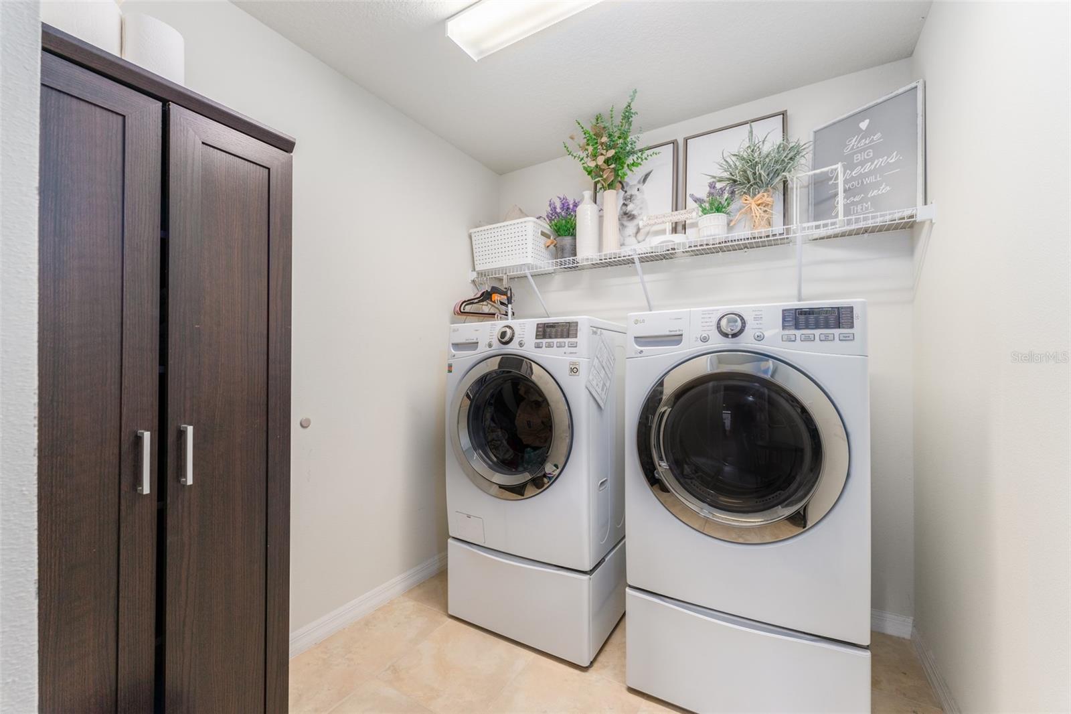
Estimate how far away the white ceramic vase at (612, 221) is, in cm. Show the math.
Edges: (611, 189), (611, 253)
Real size ≈ 34.6 cm
Apparent size = 253 - 189 = 64 px
Focal length ≈ 420 px
Distance from the camera = focal length · real size / apparent size = 420 · 34.6 / 64 = 227.1 cm
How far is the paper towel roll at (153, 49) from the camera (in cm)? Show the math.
Edges: (124, 14), (183, 84)
Real size ≈ 22.9 cm
Apparent size = √((183 - 124)² + (84 - 14)²) = 92 px
Distance from the camera = focal length · real size / apparent size = 420 · 22.9 / 92 = 104.5 cm
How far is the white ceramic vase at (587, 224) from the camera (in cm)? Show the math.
Edges: (587, 190), (587, 258)
Real size ≈ 37.7 cm
Apparent size = 258 - 190 = 68 px
Distance from the camera = focal length · real size / apparent size = 420 · 37.7 / 68 = 232.9 cm
